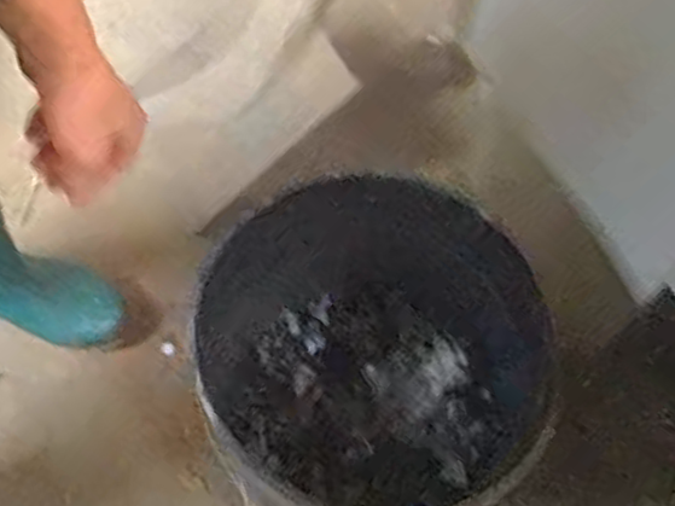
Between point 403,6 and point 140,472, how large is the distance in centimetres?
70.8

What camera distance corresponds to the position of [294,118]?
101.1 centimetres

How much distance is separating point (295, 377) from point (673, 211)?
0.43 meters

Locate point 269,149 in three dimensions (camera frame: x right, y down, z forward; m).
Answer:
(-0.085, -0.130, 1.025)

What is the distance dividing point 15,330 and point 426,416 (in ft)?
1.67

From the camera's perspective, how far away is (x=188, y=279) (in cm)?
101.5

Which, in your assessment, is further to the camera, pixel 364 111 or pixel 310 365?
pixel 364 111

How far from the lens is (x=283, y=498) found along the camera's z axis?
66.0 centimetres

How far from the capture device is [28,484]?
0.91 m

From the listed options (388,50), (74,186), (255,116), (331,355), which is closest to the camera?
(74,186)

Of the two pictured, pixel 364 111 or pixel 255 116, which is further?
pixel 364 111

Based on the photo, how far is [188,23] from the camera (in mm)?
1142

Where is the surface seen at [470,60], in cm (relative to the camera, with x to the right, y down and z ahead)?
(17.2, -24.8, 105.2)

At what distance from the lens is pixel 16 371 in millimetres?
962

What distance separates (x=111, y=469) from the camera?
92.1 cm

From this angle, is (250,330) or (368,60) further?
(368,60)

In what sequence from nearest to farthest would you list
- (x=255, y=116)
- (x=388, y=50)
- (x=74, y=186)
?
(x=74, y=186) → (x=255, y=116) → (x=388, y=50)

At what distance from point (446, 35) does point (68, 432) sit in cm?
68.5

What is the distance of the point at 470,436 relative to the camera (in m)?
0.76

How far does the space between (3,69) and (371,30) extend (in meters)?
0.50

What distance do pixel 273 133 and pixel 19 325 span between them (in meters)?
0.38

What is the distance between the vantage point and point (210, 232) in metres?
1.03

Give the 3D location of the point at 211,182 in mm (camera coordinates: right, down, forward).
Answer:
(-160, -89, 1042)
